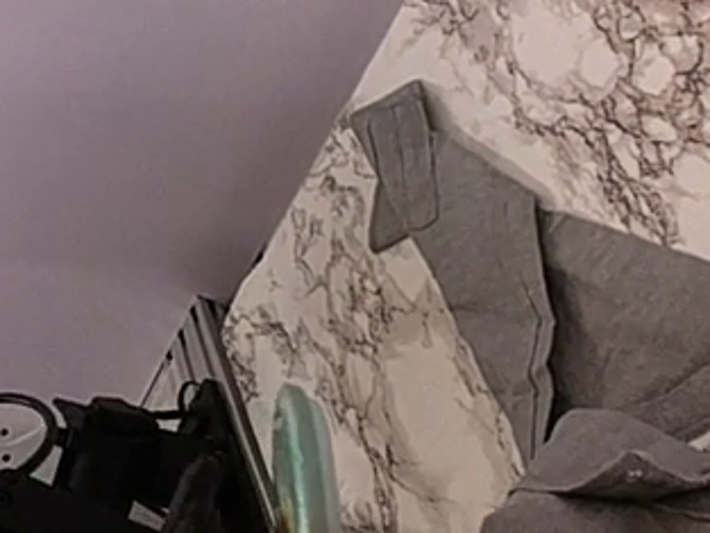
### Please report the distance between the lens and point (654, 248). Report lengths in millimetres. No need to be exact. Leave out the unit.
338

### Could you check if point (568, 175) is closer to the camera than 300 mm?
No

### How far does point (123, 23) sit from point (543, 323)? Report lengths in millimetres. No need to be exact. Leave out the unit.
446

### What's the depth of point (466, 427) in this frame? Report lengths in millimetres. No need to be exact. Leave out the unit.
407

### What depth does the camera see point (511, 298) at? Report lengths in millimetres. No need to be exact. Leave out the unit.
388

### Quick check: how far is point (511, 298) from point (466, 427)? Report lengths in millimetres. No need to be exact. Leave out the unit.
74

